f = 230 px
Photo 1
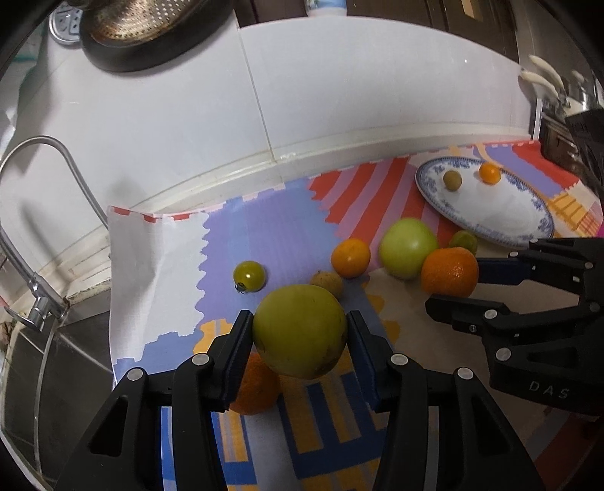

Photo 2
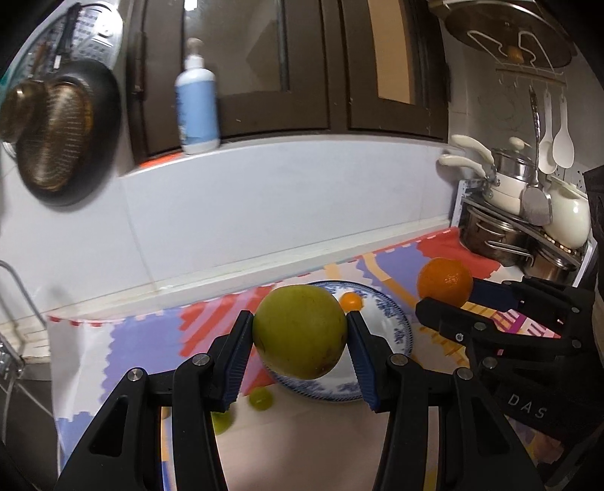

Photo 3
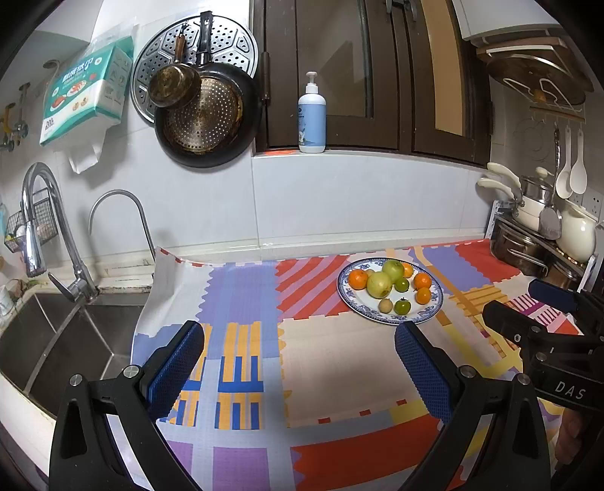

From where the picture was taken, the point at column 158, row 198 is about 17.7 inches away.
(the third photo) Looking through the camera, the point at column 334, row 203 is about 20.1 inches away.
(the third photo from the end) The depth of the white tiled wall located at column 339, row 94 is 10.3 inches.
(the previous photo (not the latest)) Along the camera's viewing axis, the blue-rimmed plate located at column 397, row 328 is 11.9 inches out.
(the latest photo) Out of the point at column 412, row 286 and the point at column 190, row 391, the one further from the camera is the point at column 412, row 286.
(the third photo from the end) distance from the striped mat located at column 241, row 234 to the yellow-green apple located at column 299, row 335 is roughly 7.7 inches
